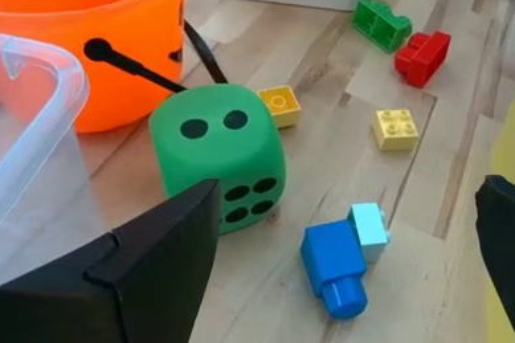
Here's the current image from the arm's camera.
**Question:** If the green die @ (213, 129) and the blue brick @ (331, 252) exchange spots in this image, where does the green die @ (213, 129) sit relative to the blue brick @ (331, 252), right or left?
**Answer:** Right.

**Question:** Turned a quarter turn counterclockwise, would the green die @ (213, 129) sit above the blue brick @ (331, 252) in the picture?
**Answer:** No.

